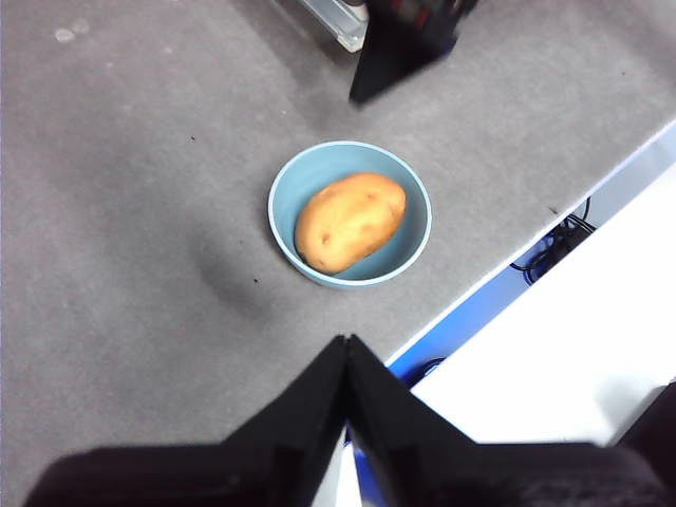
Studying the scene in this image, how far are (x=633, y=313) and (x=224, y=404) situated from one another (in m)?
0.33

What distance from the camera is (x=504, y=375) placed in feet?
1.20

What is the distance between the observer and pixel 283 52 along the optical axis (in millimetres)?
475

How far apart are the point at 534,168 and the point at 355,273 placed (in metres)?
0.21

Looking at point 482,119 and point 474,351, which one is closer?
point 474,351

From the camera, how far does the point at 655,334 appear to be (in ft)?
1.28

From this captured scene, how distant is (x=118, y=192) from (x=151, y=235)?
0.160 feet

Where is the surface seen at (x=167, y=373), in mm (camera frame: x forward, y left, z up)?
(344, 127, -85)

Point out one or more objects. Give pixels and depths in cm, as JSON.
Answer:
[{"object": "orange-brown potato", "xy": [349, 221], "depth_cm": 35.2}, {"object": "blue bowl", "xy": [318, 174], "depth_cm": 39.1}]

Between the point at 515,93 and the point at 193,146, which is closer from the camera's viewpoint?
the point at 193,146

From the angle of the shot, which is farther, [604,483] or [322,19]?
[322,19]

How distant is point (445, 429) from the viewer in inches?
3.24

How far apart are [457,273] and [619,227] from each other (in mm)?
158

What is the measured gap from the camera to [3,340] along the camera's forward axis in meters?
0.34

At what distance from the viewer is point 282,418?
3.40 inches

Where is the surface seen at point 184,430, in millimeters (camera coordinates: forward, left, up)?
(330, 111, -121)

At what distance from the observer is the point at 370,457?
9.0cm

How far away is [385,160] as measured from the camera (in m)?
0.38
